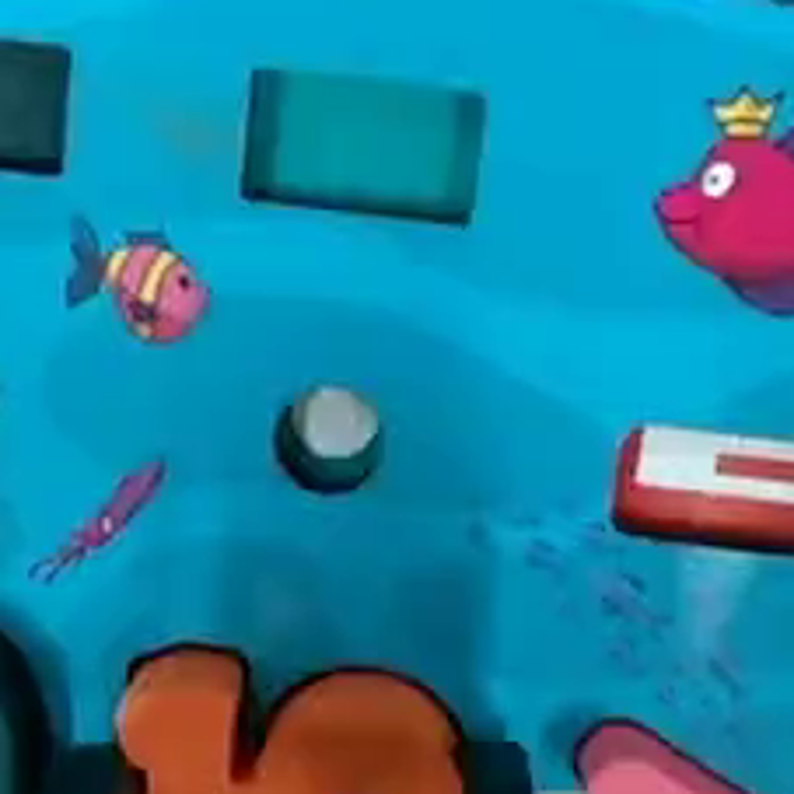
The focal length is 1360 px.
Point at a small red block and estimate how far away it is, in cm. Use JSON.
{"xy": [694, 487], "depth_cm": 15.4}
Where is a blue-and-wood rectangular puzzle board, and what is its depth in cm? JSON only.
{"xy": [180, 180], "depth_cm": 14.7}
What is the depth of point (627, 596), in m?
0.154
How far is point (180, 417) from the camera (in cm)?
15.2
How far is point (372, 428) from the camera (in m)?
0.155
